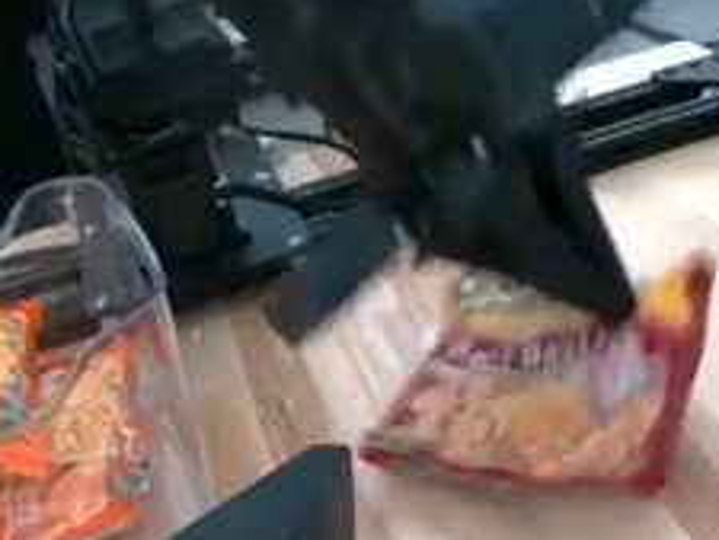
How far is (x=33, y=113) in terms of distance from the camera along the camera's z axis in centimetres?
85.4

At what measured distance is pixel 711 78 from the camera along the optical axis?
70.1cm

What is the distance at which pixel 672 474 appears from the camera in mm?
395

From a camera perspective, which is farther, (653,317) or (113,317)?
(113,317)

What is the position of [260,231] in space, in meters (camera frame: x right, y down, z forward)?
(-0.056, -0.022, 0.631)

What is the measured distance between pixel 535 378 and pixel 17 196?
0.613m

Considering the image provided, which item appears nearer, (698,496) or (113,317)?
(698,496)

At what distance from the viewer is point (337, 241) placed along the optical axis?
1.037ft

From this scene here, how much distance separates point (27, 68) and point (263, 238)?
31.8cm

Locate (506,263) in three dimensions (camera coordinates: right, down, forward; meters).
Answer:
(0.050, -0.002, 0.347)

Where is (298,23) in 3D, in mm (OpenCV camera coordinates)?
(-17, -75, 325)

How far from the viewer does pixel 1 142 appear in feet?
2.834

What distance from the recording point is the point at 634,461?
1.220ft

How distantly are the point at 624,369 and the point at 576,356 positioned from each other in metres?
0.021

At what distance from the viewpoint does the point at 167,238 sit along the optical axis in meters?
0.599

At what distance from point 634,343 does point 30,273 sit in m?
0.337

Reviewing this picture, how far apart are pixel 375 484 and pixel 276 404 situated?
88 mm

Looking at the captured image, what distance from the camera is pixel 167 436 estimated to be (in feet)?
1.572

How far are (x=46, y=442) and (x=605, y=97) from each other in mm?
454

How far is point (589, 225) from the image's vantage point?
1.171 ft
